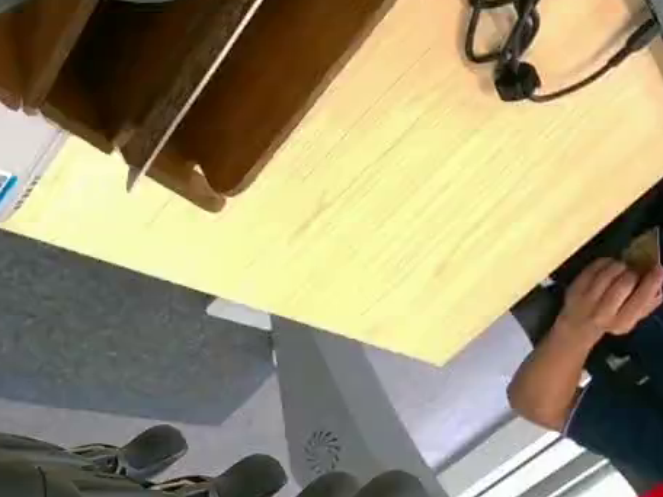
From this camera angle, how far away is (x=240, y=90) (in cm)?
18.3

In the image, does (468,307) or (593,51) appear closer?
(593,51)

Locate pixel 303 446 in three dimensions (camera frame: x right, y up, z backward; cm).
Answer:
(-6.2, -41.8, -131.1)

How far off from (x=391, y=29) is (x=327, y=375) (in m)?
1.075

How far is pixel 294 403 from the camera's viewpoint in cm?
137.2

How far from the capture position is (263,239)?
1.317 feet

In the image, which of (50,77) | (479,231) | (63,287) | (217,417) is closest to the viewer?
(50,77)

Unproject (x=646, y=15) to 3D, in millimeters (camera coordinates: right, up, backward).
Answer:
(193, 145, -424)

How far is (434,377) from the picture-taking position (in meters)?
2.403

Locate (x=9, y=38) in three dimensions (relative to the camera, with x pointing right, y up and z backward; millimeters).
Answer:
(-87, 57, -163)

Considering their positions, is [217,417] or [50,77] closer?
[50,77]

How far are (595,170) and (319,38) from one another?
1.358 feet

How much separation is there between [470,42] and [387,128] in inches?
2.51

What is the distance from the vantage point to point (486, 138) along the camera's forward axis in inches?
17.14

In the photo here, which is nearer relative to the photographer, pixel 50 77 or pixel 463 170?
pixel 50 77

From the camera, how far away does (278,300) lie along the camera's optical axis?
17.92 inches

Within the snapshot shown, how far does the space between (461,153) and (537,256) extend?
0.625 ft

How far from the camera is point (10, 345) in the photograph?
1.394m

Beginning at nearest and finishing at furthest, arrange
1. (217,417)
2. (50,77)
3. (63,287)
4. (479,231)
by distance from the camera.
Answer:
(50,77), (479,231), (63,287), (217,417)

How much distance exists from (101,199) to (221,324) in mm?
1409

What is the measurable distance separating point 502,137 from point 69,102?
0.333 m

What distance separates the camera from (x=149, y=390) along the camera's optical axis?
176.3 cm

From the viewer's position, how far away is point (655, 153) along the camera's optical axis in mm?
550
